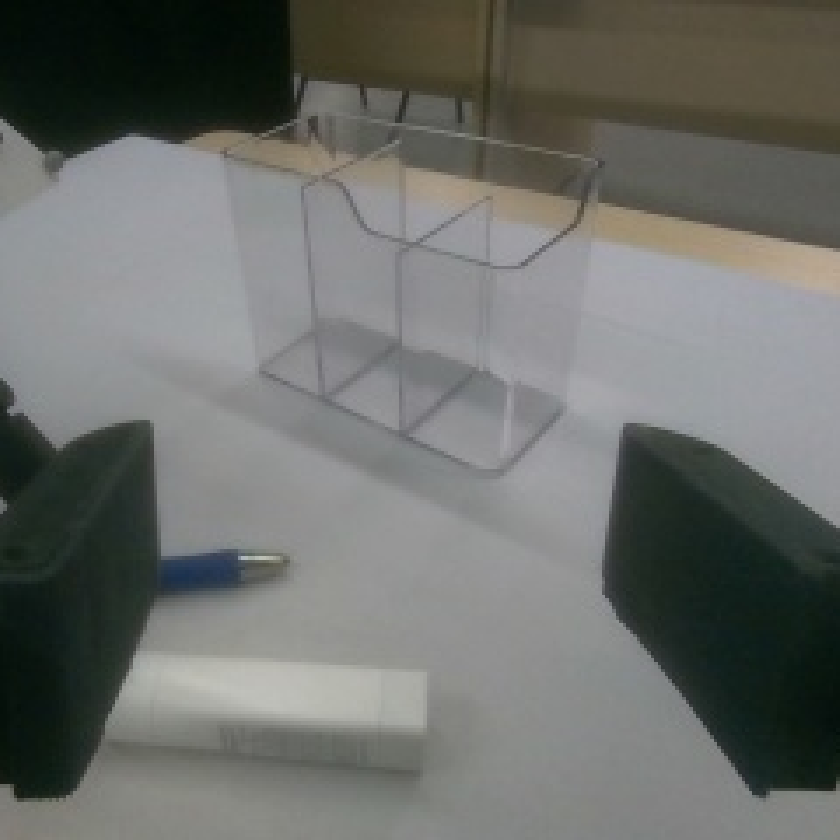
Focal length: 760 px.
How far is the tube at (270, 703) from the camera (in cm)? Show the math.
Real span ≈ 2.3 cm
Edge pixels: (265, 756), (274, 662)
Apparent span = √((274 - 265)² + (756 - 662)²) = 94 px
Distance = focal length × real span / apparent span = 760 × 2.3 / 94 = 18.6 cm
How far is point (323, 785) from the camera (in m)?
0.197
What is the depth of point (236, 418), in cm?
32.3
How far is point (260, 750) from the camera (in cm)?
19.6
